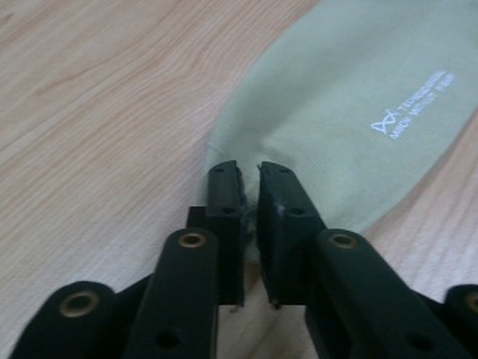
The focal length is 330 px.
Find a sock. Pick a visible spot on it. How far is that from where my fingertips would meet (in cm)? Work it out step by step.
Where the fingertips would meet: at (245, 201), depth ≈ 11.4 cm
Sock: at (356, 100), depth ≈ 11.5 cm
Ahead = object depth - fingertip depth = 11.5 - 11.4 = 0.1 cm
Right of the fingertips ≈ 4.0 cm
Down from the fingertips ≈ -3.6 cm
Straight-line distance = √(ahead² + right² + down²) = √(0.1² + 4.0² + (-3.6)²) = 5.4 cm
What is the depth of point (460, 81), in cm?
13.0
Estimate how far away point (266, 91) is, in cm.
11.9
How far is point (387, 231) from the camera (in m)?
0.11
